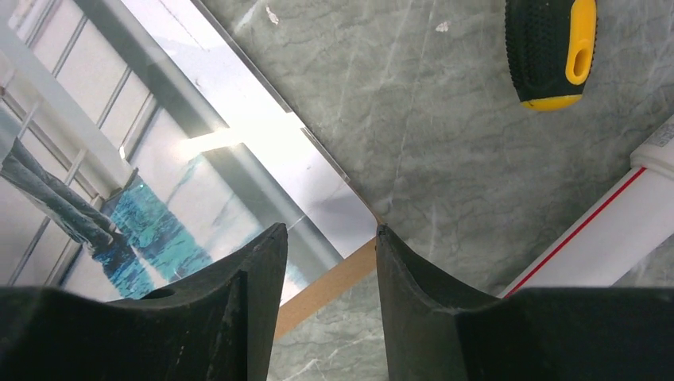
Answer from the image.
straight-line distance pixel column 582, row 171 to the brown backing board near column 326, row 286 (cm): 13.3
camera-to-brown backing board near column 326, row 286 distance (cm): 18.1
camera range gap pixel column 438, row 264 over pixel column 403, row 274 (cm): 8.3
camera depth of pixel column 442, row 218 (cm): 16.7
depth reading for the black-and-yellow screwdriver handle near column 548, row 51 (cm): 12.0
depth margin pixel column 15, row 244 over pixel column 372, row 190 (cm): 3.8
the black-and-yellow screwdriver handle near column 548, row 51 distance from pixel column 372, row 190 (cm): 9.1
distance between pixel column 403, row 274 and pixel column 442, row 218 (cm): 8.4
